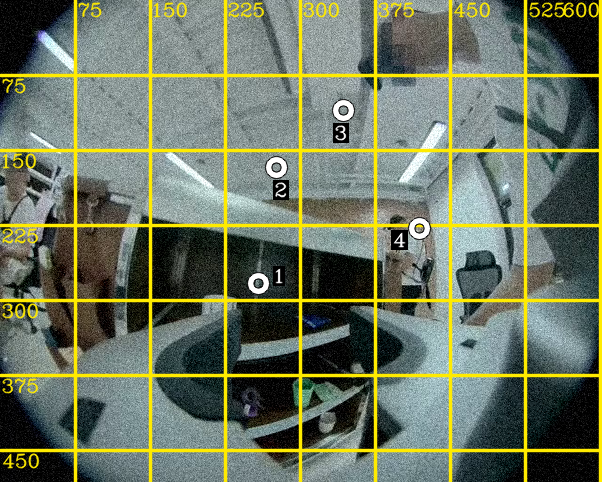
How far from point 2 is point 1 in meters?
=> Point 1 and point 2 sit about 2.67 m from each other.
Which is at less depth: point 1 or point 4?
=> Out of point 1 and point 4, closest to the camera is point 1.
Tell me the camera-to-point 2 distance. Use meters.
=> Point 2 is at a depth of 2.73 m.
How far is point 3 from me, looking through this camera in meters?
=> The distance from the camera to point 3 is 1.46 m.
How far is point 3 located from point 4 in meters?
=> The estimated distance from point 4 to point 3 is 2.59 m.
